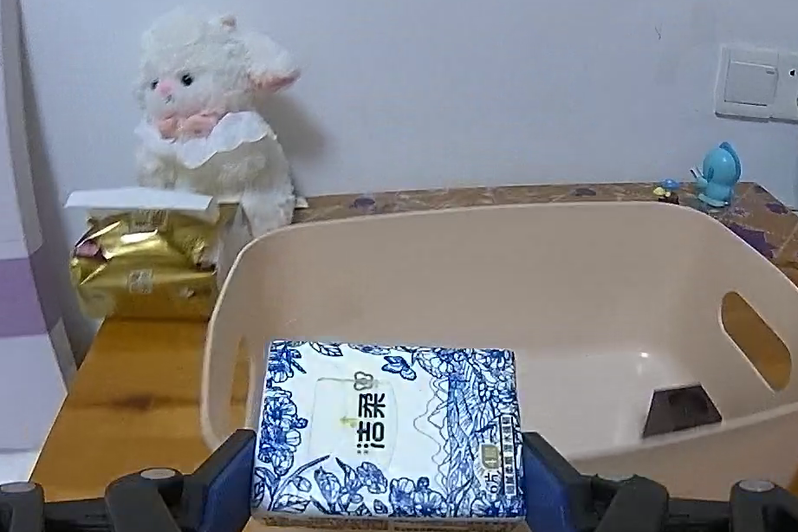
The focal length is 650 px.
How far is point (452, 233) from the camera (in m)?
0.40
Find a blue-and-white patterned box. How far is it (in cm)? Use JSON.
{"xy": [380, 437], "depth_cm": 14.7}
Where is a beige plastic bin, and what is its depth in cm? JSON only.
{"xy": [602, 297], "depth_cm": 43.3}
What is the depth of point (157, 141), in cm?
56.1
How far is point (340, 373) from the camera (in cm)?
15.6
